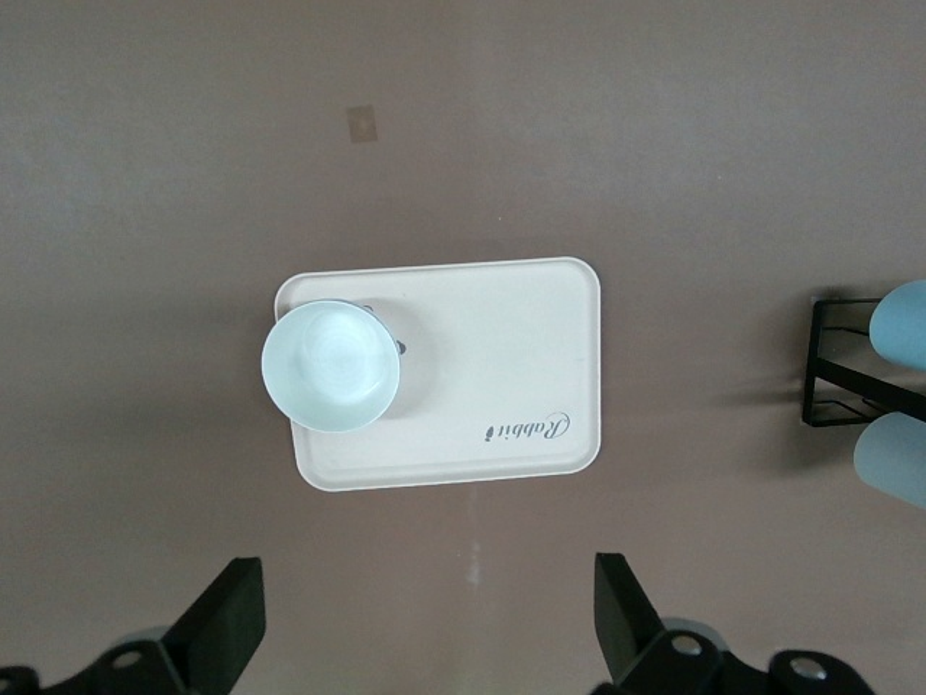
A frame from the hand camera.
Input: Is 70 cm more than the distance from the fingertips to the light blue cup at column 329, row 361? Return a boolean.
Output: true
